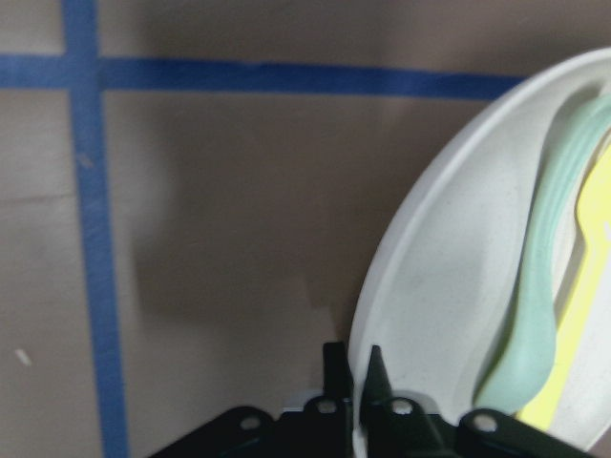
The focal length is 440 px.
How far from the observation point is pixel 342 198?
7.39 inches

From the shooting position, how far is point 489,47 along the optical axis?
18.8cm

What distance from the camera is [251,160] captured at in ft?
0.56

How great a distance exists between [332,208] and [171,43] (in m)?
0.09

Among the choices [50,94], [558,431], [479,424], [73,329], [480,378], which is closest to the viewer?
[479,424]

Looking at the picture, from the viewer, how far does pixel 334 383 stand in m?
0.13

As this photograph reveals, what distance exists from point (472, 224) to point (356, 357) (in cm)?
6.3

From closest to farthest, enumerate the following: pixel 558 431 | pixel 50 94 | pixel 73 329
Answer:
pixel 50 94, pixel 73 329, pixel 558 431

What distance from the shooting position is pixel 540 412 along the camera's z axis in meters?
0.21

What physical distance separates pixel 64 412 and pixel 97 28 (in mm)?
147

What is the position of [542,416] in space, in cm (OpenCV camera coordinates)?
(11.2, 8.8, 21.0)

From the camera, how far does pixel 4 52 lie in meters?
0.14

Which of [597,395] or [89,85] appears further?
[597,395]

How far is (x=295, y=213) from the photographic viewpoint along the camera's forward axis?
0.18 m

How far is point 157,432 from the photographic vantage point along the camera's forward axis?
0.631 feet

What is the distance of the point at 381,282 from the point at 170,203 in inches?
3.31

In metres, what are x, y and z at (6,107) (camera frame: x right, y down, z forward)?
(-0.099, -0.040, 0.144)

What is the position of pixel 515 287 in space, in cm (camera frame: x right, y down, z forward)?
(8.5, 2.3, 18.2)

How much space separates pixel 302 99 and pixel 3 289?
130mm

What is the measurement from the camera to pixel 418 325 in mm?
167

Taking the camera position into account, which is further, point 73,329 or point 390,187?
point 390,187

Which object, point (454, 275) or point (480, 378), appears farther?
point (480, 378)

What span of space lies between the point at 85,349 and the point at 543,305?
18.8 cm
